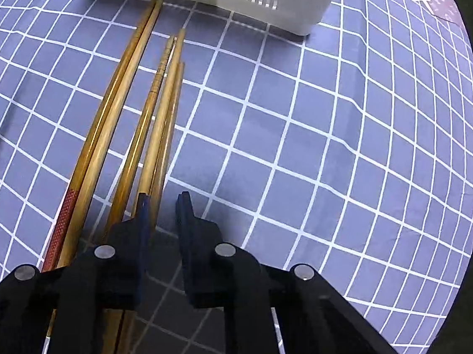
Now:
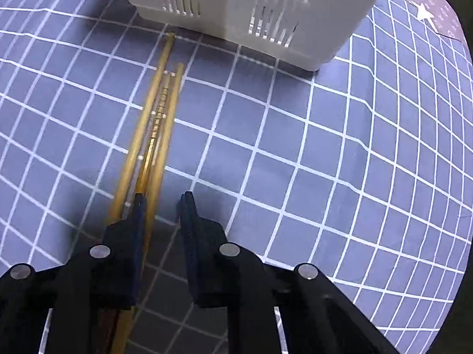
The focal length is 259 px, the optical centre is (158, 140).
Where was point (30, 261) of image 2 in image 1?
[20, 217]
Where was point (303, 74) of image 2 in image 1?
[294, 38]
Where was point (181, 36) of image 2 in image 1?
[177, 4]
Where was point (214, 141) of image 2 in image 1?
[205, 95]
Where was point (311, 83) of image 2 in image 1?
[302, 46]
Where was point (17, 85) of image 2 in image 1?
[22, 52]
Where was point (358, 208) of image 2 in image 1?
[355, 169]
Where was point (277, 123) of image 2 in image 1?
[268, 80]
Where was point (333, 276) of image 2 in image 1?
[332, 241]
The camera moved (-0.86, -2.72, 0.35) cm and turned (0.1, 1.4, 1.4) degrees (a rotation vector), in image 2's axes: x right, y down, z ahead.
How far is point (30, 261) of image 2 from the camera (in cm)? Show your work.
In image 1: (20, 217)
Lens distortion: too large to triangulate
Depth by eye ~ 14.5 cm
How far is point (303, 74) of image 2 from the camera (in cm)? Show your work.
In image 1: (294, 38)
Lens distortion: too large to triangulate
Depth by eye ~ 14.2 cm
